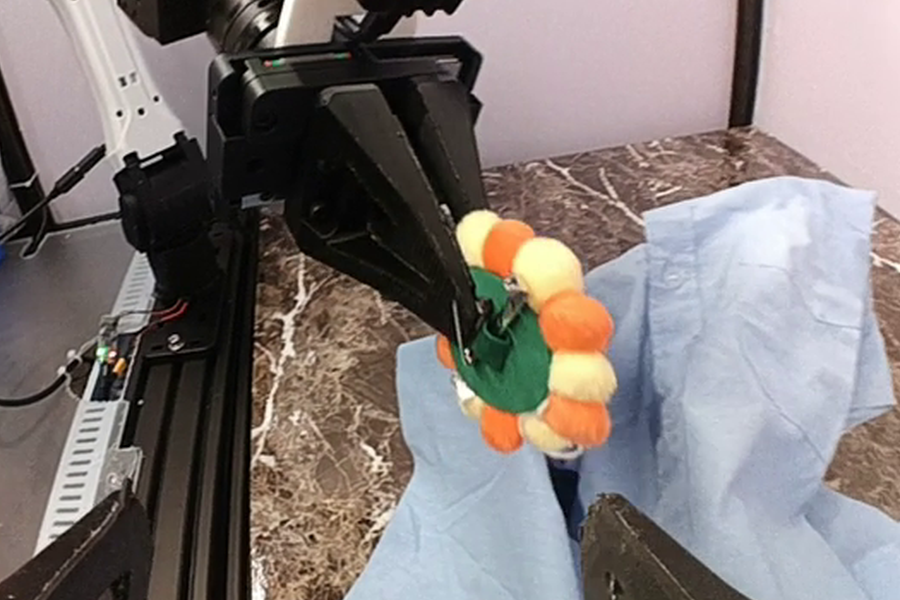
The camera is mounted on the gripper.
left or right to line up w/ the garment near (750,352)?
Right
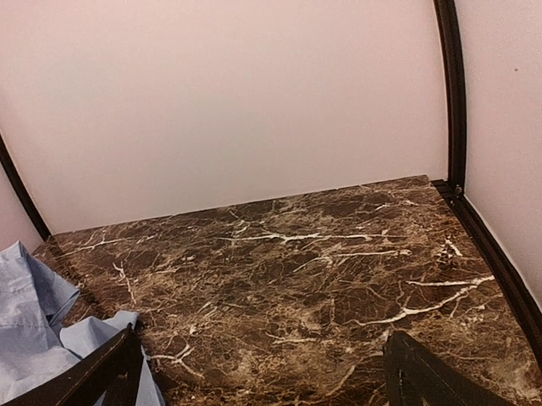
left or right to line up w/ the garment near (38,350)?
Left
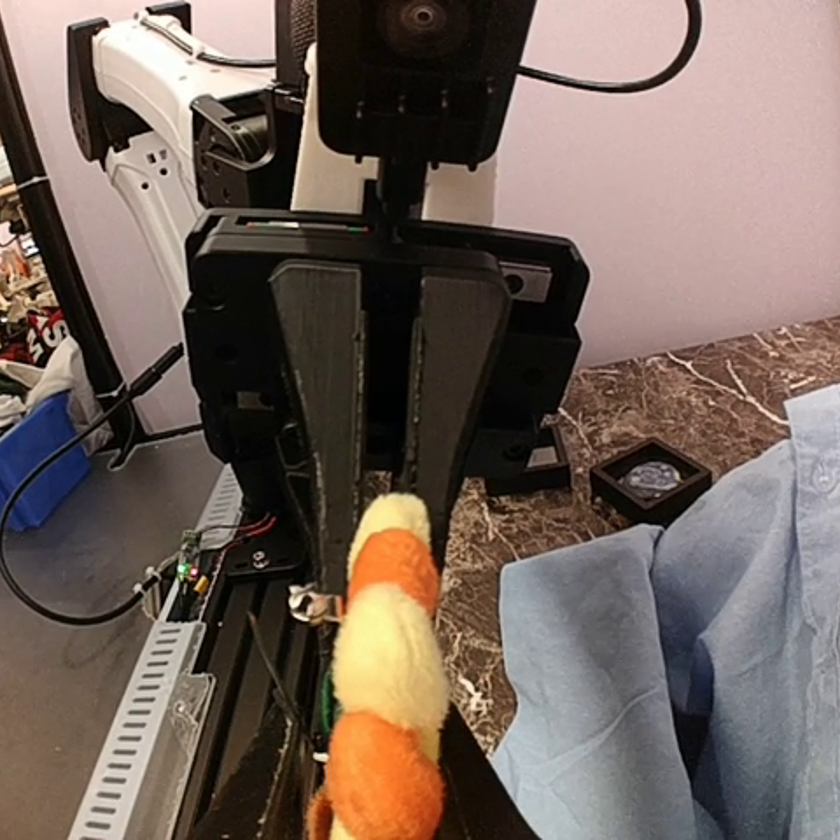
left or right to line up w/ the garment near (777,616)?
Right
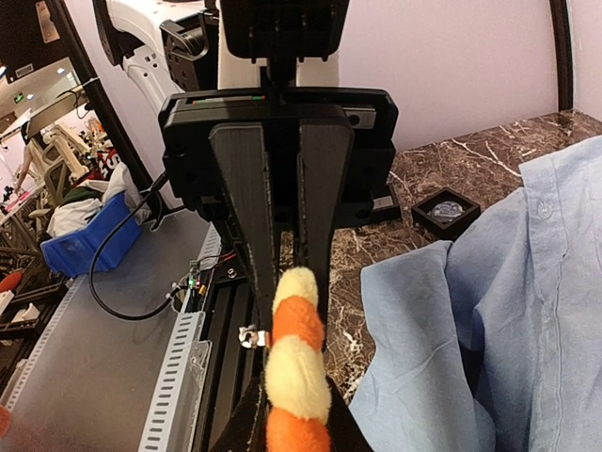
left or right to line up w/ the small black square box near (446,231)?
Right
